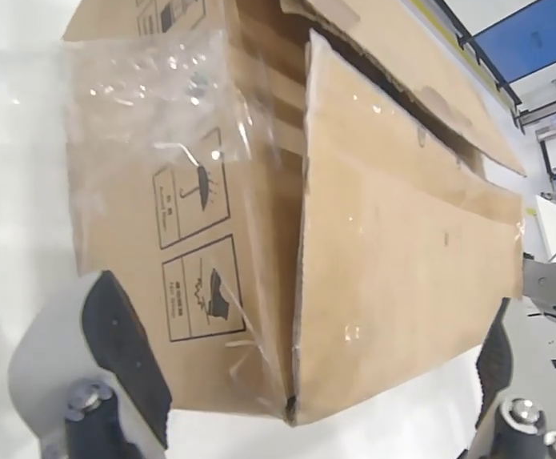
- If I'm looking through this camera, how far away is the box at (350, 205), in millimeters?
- 141 millimeters.
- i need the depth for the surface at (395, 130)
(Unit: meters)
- 0.167 meters.
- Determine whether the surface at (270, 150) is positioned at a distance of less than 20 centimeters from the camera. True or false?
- True.
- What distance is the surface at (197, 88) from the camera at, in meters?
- 0.156 meters.
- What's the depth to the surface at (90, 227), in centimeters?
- 22.4 centimeters.
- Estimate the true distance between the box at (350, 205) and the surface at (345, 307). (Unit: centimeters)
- 3.7 centimeters.
